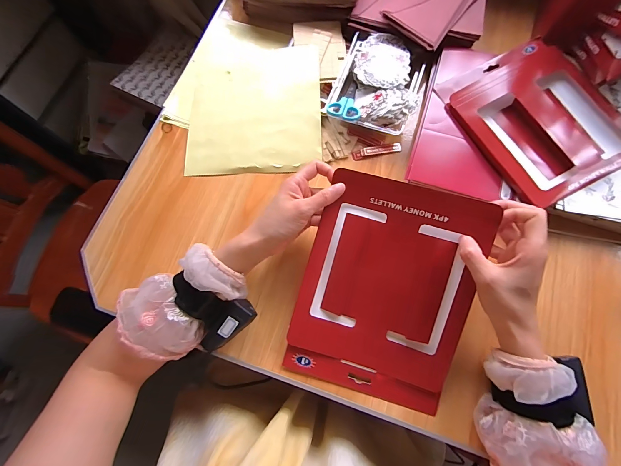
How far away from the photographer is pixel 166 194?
0.46 m

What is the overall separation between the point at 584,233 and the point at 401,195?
11.14 inches

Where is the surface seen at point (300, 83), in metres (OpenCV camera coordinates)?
(-0.016, -0.239, 0.475)

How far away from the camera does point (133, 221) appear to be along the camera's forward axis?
0.44m

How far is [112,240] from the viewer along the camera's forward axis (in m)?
0.43

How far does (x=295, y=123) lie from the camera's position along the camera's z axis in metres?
0.46

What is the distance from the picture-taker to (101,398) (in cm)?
30.1

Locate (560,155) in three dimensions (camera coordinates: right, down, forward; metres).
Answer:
(0.343, -0.106, 0.407)

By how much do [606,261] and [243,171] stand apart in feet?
1.73

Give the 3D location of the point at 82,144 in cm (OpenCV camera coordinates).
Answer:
(-77.1, -30.0, 100.3)

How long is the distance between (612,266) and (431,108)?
0.33 m

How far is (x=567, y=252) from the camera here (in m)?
0.41

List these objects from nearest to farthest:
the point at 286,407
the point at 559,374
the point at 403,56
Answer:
1. the point at 559,374
2. the point at 286,407
3. the point at 403,56

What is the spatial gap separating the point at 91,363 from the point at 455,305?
0.41 m

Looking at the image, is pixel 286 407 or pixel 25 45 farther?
pixel 25 45

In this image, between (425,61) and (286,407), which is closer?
(286,407)

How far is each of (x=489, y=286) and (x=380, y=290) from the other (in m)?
0.12

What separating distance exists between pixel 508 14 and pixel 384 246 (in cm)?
51.4

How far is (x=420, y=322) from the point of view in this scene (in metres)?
0.35

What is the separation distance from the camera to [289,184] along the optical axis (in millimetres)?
363

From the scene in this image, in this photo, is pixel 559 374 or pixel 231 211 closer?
pixel 559 374

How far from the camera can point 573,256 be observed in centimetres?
40.5

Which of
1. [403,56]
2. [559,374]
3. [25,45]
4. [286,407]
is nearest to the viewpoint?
[559,374]
